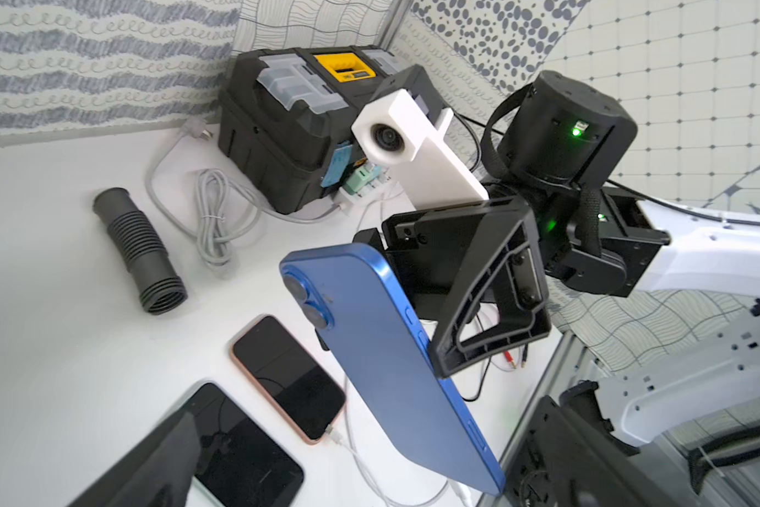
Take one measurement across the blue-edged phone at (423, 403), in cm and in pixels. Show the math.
Real span ≈ 14.6 cm
Edge pixels: (319, 248), (483, 491)
Span in pixels = sqrt((483 - 319)^2 + (491 - 248)^2) = 293 px
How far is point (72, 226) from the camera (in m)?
0.461
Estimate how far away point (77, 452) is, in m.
0.336
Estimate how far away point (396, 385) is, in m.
0.180
